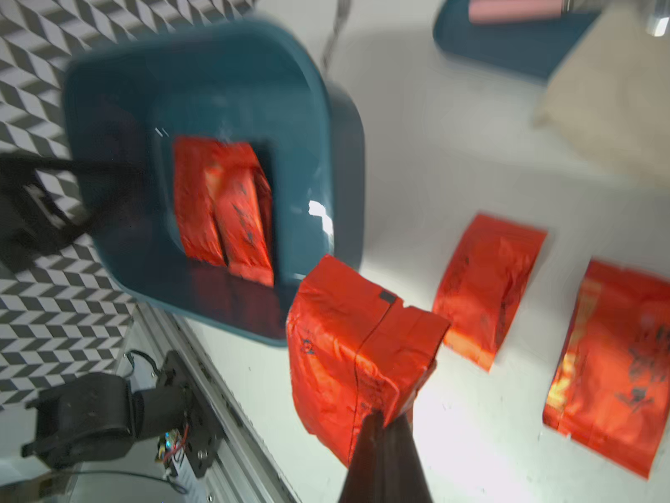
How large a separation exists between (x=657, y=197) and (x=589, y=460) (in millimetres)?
156

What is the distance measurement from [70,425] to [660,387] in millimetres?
499

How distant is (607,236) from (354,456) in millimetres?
208

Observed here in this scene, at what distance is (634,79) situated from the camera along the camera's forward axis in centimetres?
16.2

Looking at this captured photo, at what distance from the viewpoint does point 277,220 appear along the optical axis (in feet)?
0.78

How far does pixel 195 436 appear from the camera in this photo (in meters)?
0.39

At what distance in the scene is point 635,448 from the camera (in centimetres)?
13.7

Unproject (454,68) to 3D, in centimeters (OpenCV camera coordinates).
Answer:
(11.5, -16.2, 26.3)

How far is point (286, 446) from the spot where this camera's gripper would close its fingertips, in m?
0.25

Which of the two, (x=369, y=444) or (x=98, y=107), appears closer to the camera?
(x=369, y=444)

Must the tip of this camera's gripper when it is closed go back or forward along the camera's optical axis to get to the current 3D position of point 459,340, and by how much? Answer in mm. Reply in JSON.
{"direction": "forward", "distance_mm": 106}

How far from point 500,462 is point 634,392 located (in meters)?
0.09

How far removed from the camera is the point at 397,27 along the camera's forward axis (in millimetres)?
319

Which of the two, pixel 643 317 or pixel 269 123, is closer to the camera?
pixel 643 317

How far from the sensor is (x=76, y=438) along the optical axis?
0.32 metres

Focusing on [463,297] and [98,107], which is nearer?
[463,297]

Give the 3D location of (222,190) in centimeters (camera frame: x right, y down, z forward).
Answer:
(-9.0, -4.6, 24.1)

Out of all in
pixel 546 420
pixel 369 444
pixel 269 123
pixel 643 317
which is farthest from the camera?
pixel 269 123

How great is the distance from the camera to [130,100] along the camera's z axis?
0.844ft

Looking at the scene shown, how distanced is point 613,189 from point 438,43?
0.20m

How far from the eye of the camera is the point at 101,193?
25.9 cm

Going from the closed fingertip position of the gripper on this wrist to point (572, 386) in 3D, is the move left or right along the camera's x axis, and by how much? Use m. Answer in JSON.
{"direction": "right", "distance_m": 0.132}

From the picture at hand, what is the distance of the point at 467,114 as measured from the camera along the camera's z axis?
24.4cm

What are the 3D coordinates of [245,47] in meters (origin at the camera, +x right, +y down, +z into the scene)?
(-0.048, -0.105, 0.164)

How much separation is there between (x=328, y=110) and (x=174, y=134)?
0.20 metres

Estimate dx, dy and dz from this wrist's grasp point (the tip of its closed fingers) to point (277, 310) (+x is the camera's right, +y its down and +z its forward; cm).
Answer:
(-5.5, -1.2, 12.2)

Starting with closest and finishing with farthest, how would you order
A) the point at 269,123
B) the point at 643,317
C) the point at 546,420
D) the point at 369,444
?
the point at 369,444
the point at 643,317
the point at 546,420
the point at 269,123
